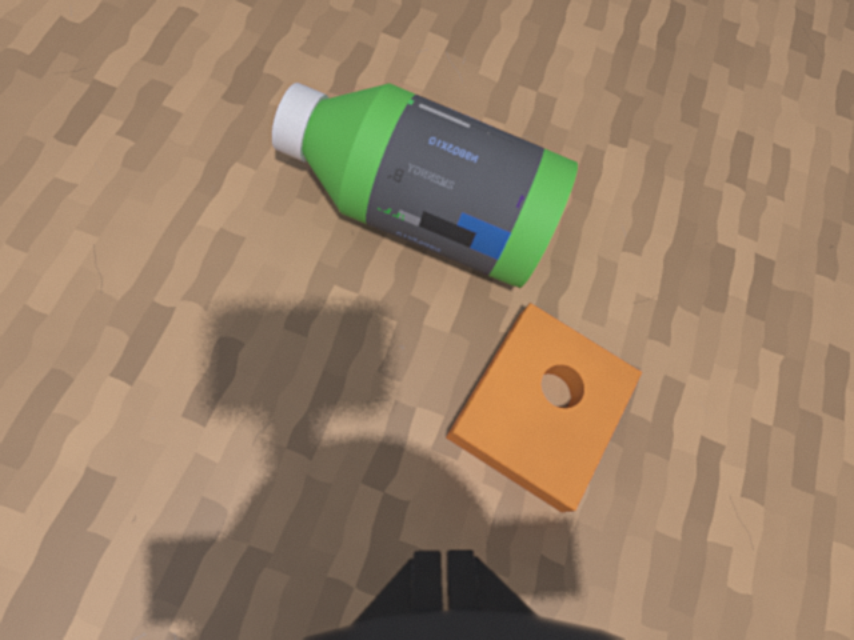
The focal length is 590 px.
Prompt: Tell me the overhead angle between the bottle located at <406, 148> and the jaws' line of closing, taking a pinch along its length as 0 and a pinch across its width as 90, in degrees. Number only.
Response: 23

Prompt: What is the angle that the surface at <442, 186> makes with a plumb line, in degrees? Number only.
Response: 53

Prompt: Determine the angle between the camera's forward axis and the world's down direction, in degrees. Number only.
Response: 21

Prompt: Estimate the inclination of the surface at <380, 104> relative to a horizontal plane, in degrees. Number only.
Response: 5

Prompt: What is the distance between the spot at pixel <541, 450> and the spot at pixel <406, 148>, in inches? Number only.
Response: 5.1

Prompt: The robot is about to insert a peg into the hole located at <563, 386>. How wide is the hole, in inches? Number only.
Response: 0.7

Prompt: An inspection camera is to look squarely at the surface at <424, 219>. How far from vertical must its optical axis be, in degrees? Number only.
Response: 67

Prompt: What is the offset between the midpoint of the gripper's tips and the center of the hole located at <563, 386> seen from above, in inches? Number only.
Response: 3.7

